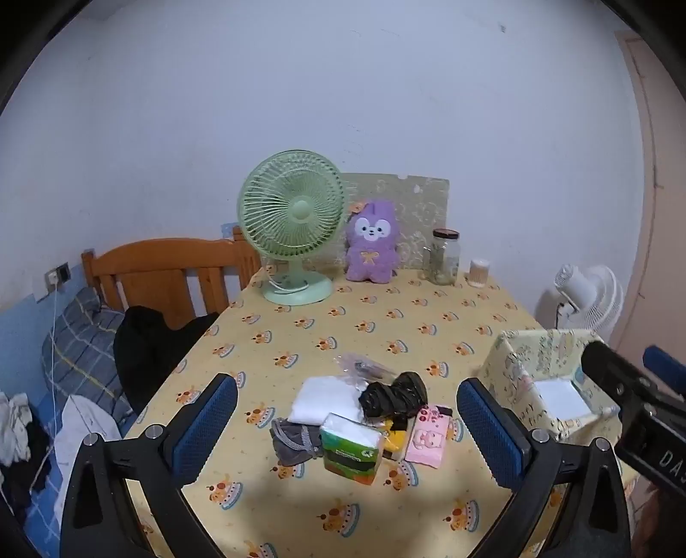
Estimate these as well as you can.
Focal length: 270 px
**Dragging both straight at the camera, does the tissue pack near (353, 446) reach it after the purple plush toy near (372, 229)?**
no

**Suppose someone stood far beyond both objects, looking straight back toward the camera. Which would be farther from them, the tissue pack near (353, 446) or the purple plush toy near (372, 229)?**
the tissue pack

